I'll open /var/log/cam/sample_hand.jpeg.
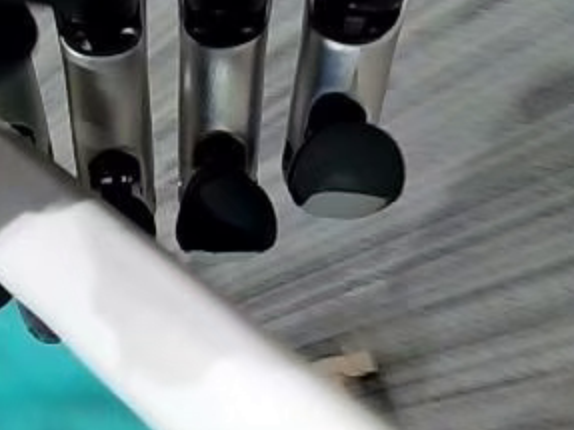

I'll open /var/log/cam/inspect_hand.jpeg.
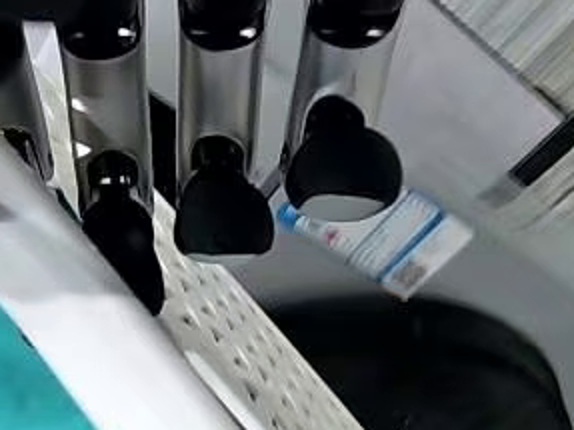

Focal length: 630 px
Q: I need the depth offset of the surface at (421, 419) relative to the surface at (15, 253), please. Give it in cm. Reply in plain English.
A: About 41 cm further away.
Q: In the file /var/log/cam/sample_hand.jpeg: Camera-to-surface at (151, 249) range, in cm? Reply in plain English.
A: 9 cm.
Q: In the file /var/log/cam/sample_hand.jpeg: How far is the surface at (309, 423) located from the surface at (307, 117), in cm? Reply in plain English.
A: About 7 cm.
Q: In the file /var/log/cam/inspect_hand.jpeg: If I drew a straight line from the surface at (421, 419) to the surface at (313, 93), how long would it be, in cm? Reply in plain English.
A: Around 42 cm, point to point.
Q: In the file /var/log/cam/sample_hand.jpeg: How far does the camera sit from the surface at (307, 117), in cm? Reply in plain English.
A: Close to 13 cm.
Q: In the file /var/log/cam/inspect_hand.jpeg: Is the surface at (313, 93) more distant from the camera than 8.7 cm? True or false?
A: True.
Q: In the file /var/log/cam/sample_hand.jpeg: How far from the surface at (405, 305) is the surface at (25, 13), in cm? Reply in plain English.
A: About 65 cm.
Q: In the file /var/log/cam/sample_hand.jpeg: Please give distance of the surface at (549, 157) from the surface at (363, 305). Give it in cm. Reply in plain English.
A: I get 22 cm.
